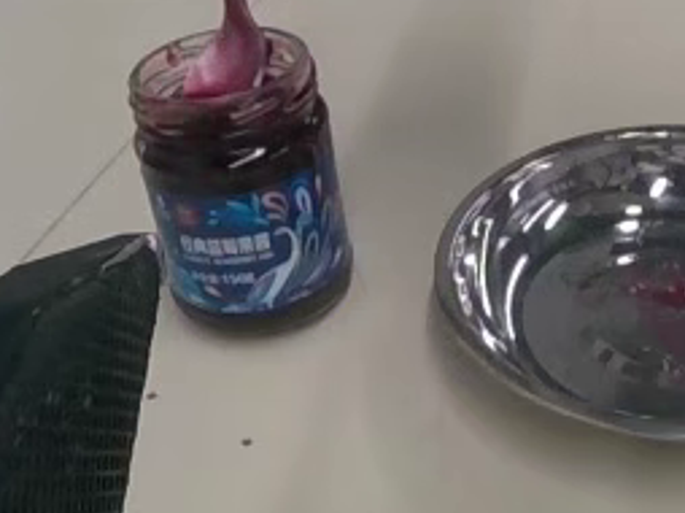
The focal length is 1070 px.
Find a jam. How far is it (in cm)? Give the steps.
Position in the image: (241, 179)
Opposite edges: (149, 195), (332, 166)
Apparent span = sqrt((332 - 149)**2 + (195 - 166)**2) = 185 px
True span ~ 5.2 cm
Depth = focal length * true span / apparent span = 1070 * 5.2 / 185 = 30.1 cm
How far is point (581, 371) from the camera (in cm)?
29.5
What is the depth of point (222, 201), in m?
0.292
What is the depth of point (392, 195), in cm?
37.8
